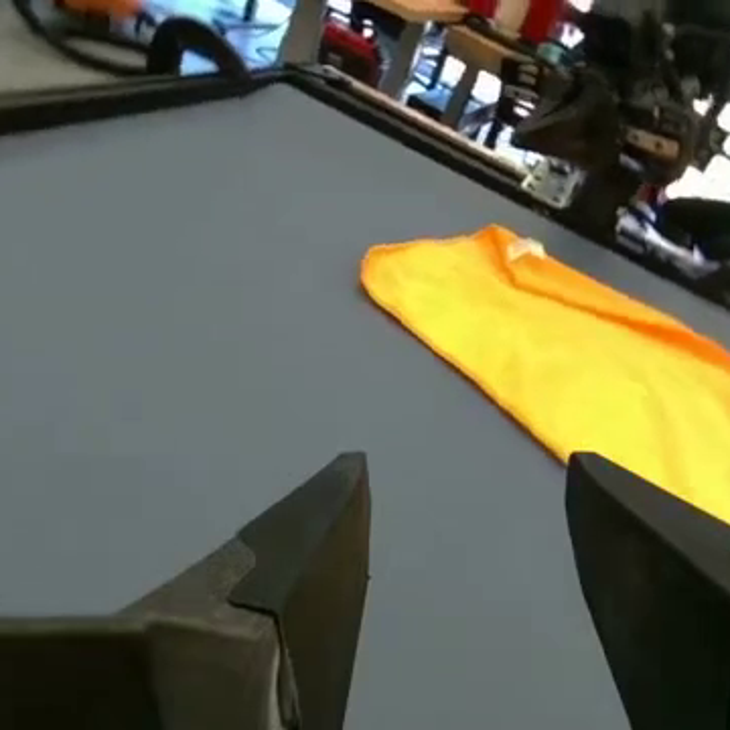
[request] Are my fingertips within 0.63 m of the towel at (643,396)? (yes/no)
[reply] Yes.
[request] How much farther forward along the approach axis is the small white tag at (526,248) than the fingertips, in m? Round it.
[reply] That'd be 0.43 m.
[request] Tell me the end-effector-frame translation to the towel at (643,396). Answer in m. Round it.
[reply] Shift 0.14 m to the right, 0.11 m down and 0.30 m forward.
